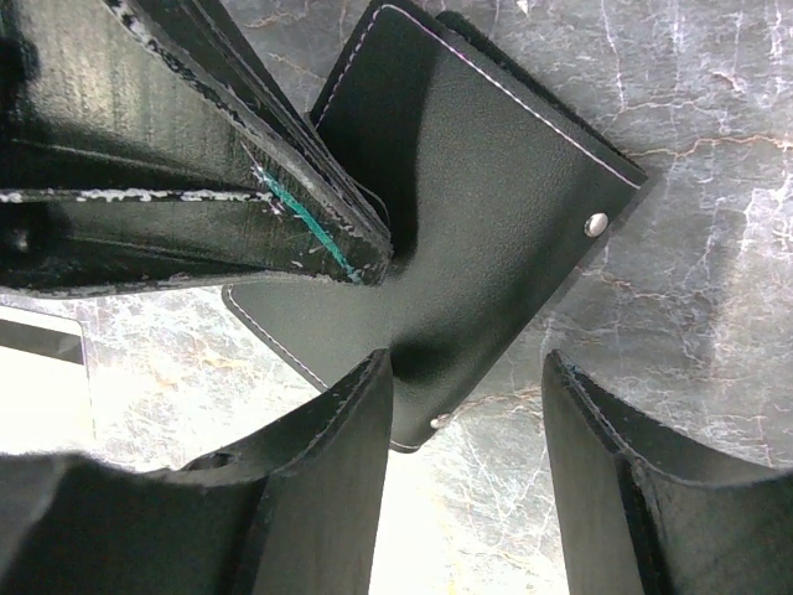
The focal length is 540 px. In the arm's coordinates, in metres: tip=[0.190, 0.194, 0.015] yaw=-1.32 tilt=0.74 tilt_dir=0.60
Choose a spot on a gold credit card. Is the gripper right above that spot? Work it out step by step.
Gold credit card: at (17, 358)
Spot straight below the gripper: (467, 359)
Error right in the image: about -0.205 m
Error up in the image: about -0.023 m
Image right, in the arm's axes = (cos(yaw), sin(yaw)) = (cos(-1.32), sin(-1.32)) = (0.248, -0.969)
Image up, in the arm's axes = (-sin(yaw), cos(yaw)) = (0.969, 0.248)
Move = error right * image right + error up * image up = -0.205 * (0.248, -0.969) + (-0.023) * (0.969, 0.248) = (-0.073, 0.193) m
Goal = tip + move = (0.190, 0.194) + (-0.073, 0.193) = (0.117, 0.387) m
Distance to move = sqrt((-0.073)^2 + 0.193^2) = 0.206 m
Lined up (within 0.02 m)? 0.206 >= 0.02, so no
